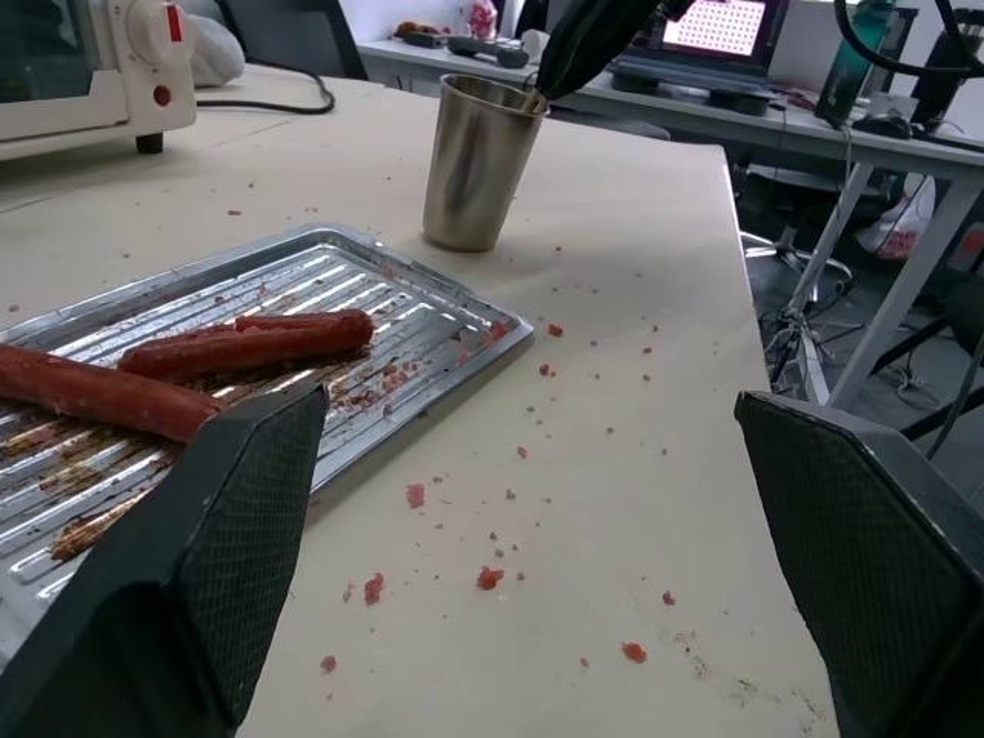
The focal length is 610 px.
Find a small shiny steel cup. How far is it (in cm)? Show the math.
Position in the image: (483, 142)
Edges: (472, 251), (494, 83)
Apparent size = √((494 − 472)² + (251 − 83)²) = 169 px
True size ≈ 10.1 cm
Depth = focal length × true size ÷ apparent size = 610 × 10.1 ÷ 169 = 36.5 cm
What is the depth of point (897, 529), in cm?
6.5
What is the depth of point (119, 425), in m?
0.199
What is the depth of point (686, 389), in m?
0.273
